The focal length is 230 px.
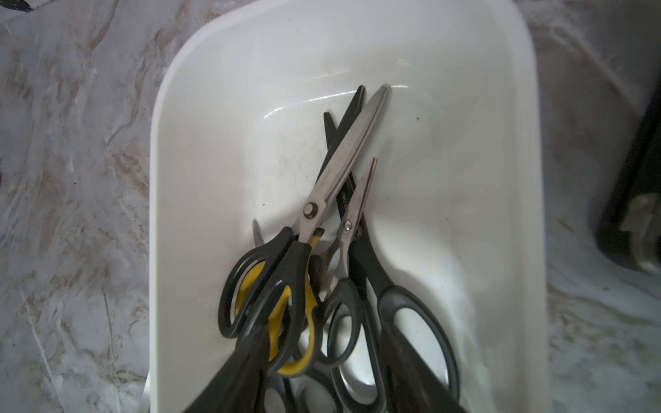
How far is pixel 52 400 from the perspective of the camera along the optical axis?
0.910 feet

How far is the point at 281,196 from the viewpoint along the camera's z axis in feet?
0.556

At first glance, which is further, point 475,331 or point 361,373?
point 361,373

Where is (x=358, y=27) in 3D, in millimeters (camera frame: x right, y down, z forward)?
(18, -90, 126)

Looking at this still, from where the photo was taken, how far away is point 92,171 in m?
0.256

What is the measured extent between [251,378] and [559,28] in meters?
0.201

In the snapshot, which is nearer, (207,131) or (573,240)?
(573,240)

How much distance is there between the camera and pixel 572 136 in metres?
0.114

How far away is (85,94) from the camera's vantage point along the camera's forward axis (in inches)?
10.34

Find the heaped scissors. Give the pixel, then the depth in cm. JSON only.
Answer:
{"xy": [311, 210], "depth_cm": 12.3}

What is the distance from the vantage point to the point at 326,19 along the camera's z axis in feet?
0.394

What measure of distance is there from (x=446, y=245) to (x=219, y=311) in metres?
0.132

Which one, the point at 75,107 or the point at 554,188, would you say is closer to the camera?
the point at 554,188

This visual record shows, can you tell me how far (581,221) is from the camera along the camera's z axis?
0.113 meters

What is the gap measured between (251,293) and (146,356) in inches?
7.47

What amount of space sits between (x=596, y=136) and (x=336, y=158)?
126 millimetres

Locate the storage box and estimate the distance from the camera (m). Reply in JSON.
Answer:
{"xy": [213, 143], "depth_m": 0.154}

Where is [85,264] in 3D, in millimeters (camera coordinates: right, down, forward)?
(-267, 61, 258)

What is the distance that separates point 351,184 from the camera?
5.67 inches
